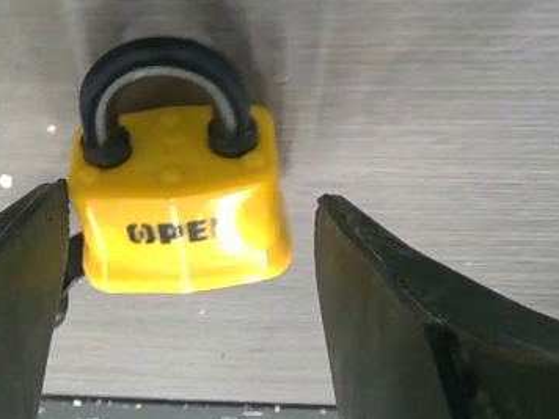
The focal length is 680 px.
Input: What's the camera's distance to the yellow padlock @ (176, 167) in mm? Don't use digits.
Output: one hundred forty-one millimetres
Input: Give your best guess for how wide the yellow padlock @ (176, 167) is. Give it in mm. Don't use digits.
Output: forty-four millimetres
